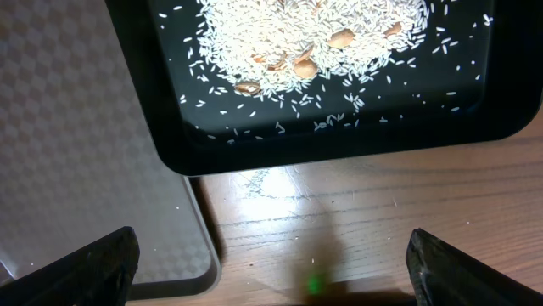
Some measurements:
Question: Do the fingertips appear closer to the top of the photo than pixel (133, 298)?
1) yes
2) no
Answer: 1

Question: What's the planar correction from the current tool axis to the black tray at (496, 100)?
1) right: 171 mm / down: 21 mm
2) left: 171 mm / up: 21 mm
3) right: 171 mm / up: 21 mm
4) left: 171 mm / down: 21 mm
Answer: 3

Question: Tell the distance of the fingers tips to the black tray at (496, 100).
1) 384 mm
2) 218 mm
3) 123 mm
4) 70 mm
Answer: 2

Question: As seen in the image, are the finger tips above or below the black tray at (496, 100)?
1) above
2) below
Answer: 2

